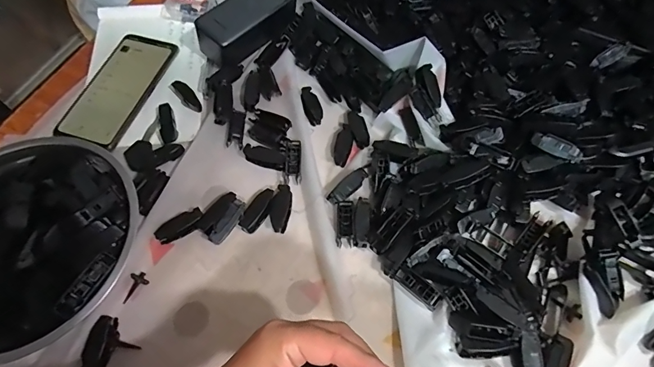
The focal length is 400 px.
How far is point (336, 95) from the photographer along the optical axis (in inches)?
18.81

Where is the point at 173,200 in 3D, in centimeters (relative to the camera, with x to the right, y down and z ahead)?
(-16.1, 1.7, 41.6)

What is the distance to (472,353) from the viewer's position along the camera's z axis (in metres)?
0.343

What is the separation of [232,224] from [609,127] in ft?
1.287

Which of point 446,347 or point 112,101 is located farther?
point 112,101

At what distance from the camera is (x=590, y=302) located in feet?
1.158

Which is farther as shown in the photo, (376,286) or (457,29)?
(457,29)

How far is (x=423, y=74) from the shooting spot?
0.430 meters

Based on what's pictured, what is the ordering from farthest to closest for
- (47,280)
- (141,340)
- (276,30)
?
(276,30)
(141,340)
(47,280)

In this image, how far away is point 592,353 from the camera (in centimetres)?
32.4

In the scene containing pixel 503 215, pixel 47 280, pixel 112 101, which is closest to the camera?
pixel 47 280

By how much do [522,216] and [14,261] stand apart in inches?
18.16

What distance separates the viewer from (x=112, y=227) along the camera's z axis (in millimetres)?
357

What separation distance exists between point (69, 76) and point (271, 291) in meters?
0.374

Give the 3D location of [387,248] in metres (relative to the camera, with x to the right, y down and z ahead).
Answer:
(0.058, 0.063, 0.380)

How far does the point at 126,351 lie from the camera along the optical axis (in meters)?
0.356

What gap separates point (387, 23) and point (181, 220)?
1.142ft

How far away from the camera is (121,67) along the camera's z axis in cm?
48.9

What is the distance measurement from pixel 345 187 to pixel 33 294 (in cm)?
28.5

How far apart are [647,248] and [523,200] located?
0.120 m

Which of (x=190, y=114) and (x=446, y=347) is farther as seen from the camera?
(x=190, y=114)

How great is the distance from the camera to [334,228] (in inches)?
15.71

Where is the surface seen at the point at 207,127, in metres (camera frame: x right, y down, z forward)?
(-0.137, -0.065, 0.455)
